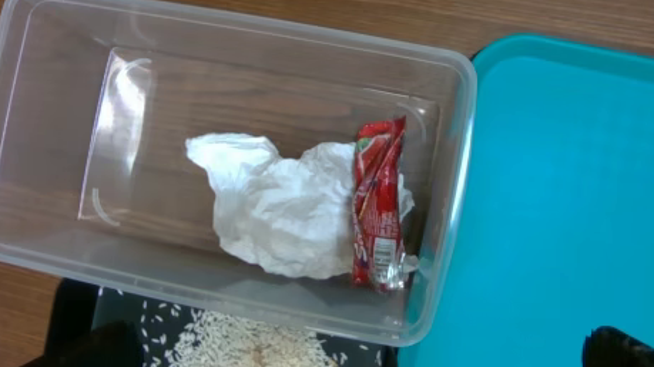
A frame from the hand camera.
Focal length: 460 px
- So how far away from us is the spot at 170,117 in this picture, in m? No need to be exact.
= 0.41
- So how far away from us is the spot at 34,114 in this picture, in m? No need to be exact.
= 0.36
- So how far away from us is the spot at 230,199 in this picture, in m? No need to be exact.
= 0.38
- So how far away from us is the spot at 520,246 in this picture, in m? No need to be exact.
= 0.36
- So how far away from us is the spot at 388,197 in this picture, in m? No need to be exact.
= 0.34
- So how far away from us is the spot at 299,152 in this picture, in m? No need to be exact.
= 0.39
